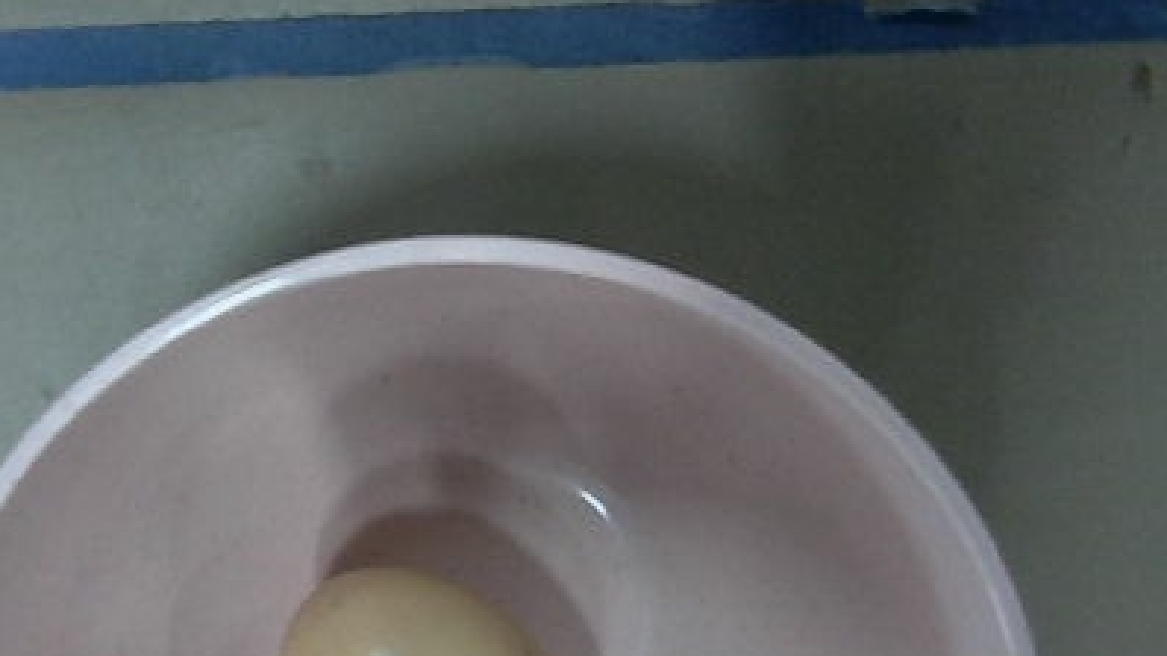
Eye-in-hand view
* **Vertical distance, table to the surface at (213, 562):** 1.6 cm.
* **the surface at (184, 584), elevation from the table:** 1.9 cm.
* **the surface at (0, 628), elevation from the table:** 5.8 cm.
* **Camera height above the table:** 23.5 cm.
